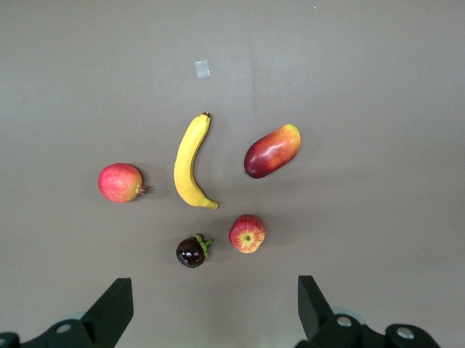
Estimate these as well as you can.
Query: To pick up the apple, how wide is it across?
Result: 63 mm.
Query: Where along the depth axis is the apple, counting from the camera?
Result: 532 mm.
